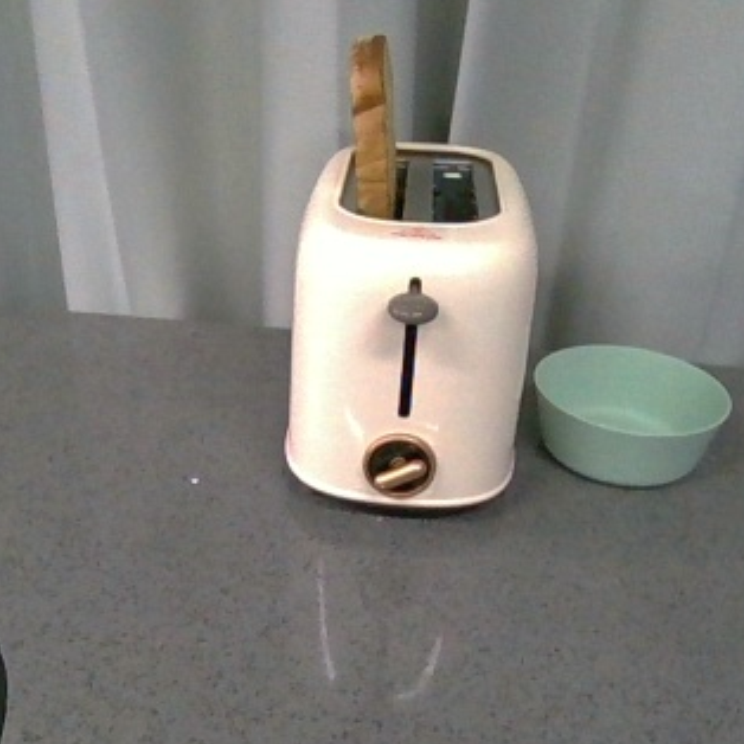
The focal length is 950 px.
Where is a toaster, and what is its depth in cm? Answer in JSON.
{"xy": [413, 304], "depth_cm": 45.2}
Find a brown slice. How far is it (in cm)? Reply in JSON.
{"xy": [370, 50], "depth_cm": 50.6}
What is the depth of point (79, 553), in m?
0.518
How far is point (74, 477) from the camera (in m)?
0.585
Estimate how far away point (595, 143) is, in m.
0.675
